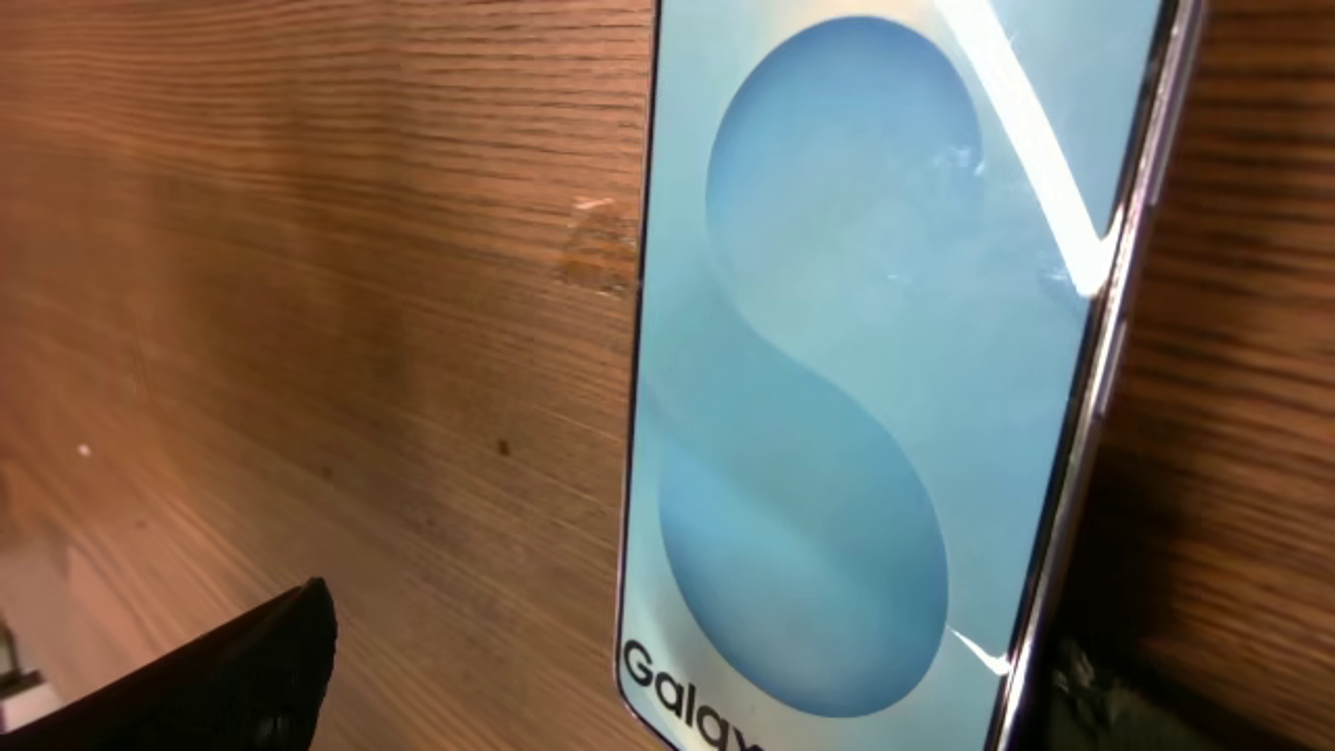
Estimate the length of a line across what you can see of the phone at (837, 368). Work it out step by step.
Actual size ≈ 6.6 cm
Endpoints: (636, 355), (1109, 386)
Size in the image = √((1109 − 636)² + (386 − 355)²) = 474 px
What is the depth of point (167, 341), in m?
0.25
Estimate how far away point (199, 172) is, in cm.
21.3
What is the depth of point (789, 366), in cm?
9.3
